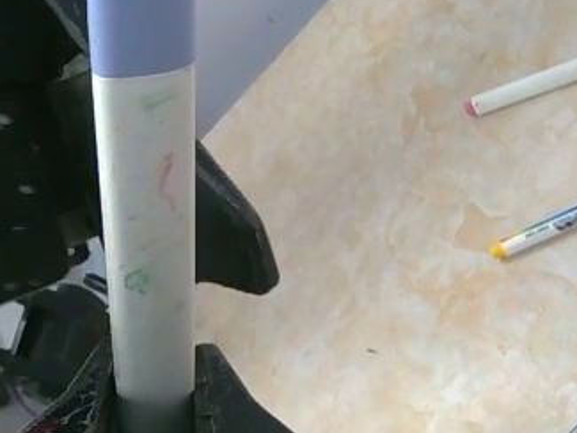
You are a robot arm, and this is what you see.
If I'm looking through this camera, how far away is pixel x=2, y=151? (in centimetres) Estimated at 16.2 centimetres.
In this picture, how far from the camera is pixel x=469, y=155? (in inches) Approximately 18.8 inches.
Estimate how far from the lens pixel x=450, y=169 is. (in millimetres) Estimated at 483 millimetres.
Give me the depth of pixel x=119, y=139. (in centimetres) Approximately 8.2 centimetres.
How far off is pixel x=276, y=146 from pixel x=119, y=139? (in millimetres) About 554 millimetres.
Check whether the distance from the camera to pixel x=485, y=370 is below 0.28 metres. nope
